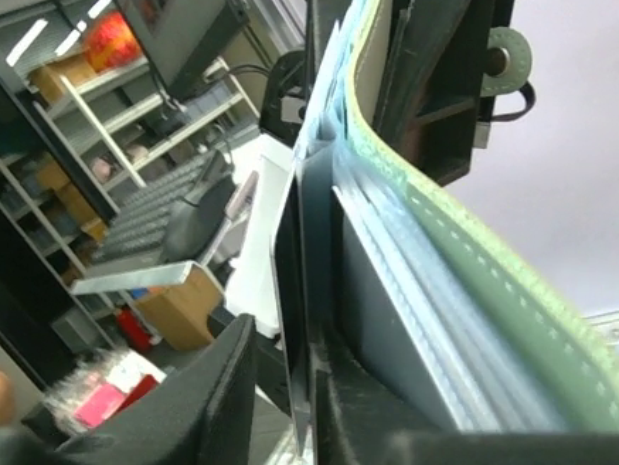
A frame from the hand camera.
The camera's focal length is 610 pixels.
nearer the camera? the point at column 20, row 63 or the point at column 407, row 189
the point at column 407, row 189
How far away does the point at column 540, row 197 sit from the point where this was shot?
65.8 cm
Camera distance of the point at column 458, row 350?
8.6 cm
the point at column 510, row 41 further from lens than the point at column 43, row 411
Write 1 for yes and 0 for no.
0
Tell me the distance between the camera and the point at column 108, row 452.
6.6 cm
Give the 3D distance separating the point at column 540, row 197 and the point at column 43, row 411.
374.5 cm
